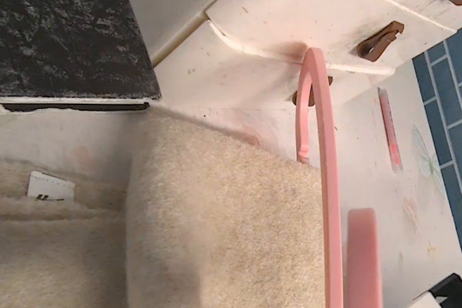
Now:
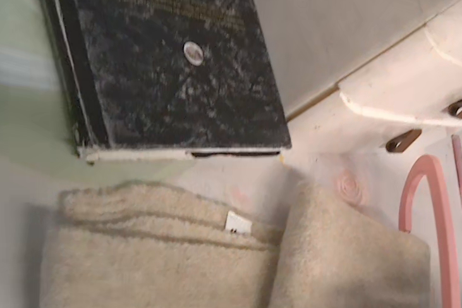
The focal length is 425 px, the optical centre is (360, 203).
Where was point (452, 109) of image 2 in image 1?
[362, 50]
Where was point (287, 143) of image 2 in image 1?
[153, 93]
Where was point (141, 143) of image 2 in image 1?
out of view
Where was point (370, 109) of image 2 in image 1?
[253, 45]
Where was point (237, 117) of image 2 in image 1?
[72, 57]
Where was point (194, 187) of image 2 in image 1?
[13, 150]
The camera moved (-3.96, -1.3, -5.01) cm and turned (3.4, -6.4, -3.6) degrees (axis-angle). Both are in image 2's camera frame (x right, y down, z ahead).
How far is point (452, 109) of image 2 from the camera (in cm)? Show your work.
In image 1: (362, 50)
Lens distortion: small, but non-square pixels can throw off triangulation
Depth ≈ 39.8 cm
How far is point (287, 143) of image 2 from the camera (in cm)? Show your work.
In image 1: (153, 93)
Lens distortion: small, but non-square pixels can throw off triangulation
Depth ≈ 34.2 cm
